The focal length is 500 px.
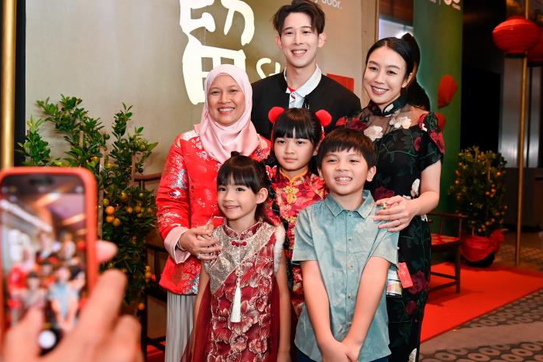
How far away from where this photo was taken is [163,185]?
1754 millimetres

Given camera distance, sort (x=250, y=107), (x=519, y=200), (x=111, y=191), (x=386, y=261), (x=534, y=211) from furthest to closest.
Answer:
1. (x=534, y=211)
2. (x=519, y=200)
3. (x=111, y=191)
4. (x=250, y=107)
5. (x=386, y=261)

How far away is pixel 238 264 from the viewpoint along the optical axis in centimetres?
156

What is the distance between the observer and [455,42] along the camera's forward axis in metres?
5.35

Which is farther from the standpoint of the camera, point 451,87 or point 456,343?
point 451,87

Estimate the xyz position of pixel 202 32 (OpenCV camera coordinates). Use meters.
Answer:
(-0.43, -0.93, 3.14)

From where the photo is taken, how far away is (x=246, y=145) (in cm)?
178

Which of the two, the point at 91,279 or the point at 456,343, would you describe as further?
the point at 456,343

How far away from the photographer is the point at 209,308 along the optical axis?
1.61m

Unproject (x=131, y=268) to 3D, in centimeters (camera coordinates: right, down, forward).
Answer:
(-68, 43, 251)

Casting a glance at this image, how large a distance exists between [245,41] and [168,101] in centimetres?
70

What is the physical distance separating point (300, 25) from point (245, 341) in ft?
3.86

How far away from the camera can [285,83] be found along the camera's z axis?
2056mm

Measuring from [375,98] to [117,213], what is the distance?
1.40 m

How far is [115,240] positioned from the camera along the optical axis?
2.47m

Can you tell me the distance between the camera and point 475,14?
21.8 feet

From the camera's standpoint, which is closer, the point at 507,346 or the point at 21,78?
the point at 21,78

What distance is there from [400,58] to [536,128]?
7.99m

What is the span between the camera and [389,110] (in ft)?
5.55

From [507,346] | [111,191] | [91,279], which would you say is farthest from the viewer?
[507,346]

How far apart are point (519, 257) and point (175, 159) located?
16.0ft

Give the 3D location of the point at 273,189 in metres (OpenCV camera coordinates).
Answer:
(0.01, 0.03, 1.72)

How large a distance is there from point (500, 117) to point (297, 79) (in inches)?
276
